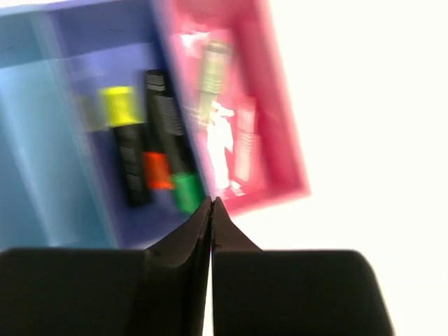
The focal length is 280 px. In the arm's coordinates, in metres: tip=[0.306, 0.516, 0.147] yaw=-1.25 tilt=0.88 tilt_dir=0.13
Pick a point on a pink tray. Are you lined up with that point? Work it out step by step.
Pink tray: pixel (281, 134)
Going straight down, the gripper lands at: (192, 187)
Offset right in the image ≈ 0.071 m
Offset up in the image ≈ 0.046 m
Image right, in the arm's axes = (cos(yaw), sin(yaw)) = (cos(-1.25), sin(-1.25)) = (0.315, -0.949)
Image up, in the arm's axes = (-sin(yaw), cos(yaw)) = (0.949, 0.315)
Move = offset right × image right + offset up × image up = 0.071 × (0.315, -0.949) + 0.046 × (0.949, 0.315) = (0.066, -0.053) m
New position = tip + move = (0.306, 0.516) + (0.066, -0.053) = (0.372, 0.463) m
Length of the move = √(0.066² + (-0.053)²) = 0.085 m
Lined up (within 0.02 m)? 0.085 ≥ 0.02, so no
